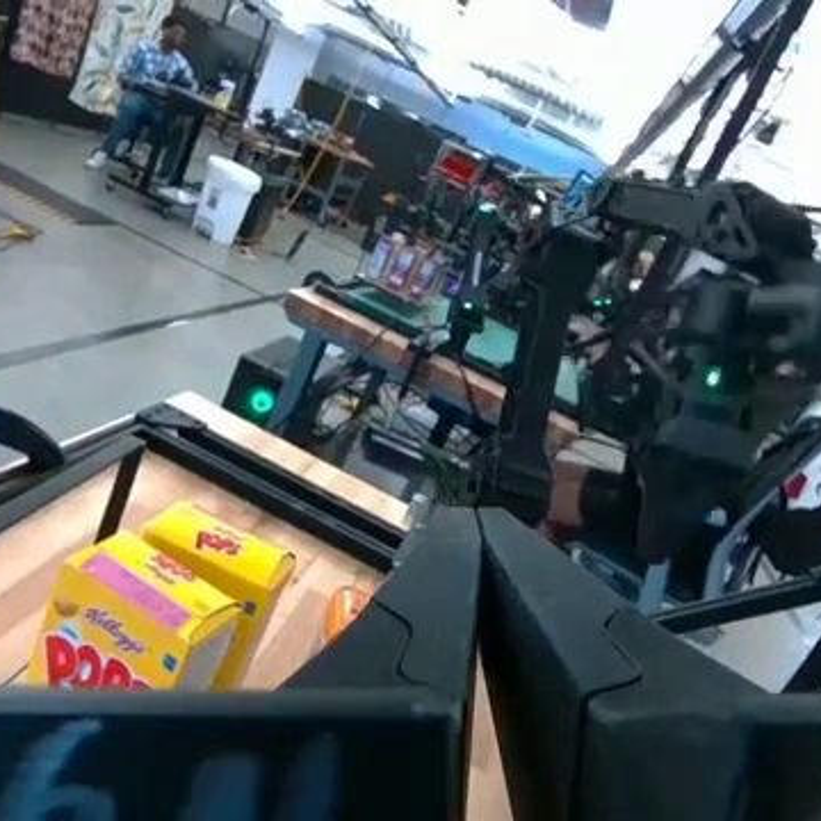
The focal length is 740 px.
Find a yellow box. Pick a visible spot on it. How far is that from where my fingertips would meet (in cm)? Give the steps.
Where the fingertips would meet: pixel (483, 546), depth: about 11.0 cm
Yellow box: pixel (140, 626), depth: about 32.0 cm
Ahead = object depth - fingertip depth = 32.0 - 11.0 = 21.0 cm
Right of the fingertips: about -12.9 cm
Down from the fingertips: about 7.2 cm
Straight-line distance = sqrt(ahead^2 + right^2 + down^2) = sqrt(21.0^2 + (-12.9)^2 + 7.2^2) = 25.7 cm
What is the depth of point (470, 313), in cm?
191.6
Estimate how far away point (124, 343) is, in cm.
340.0
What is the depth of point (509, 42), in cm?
488.6
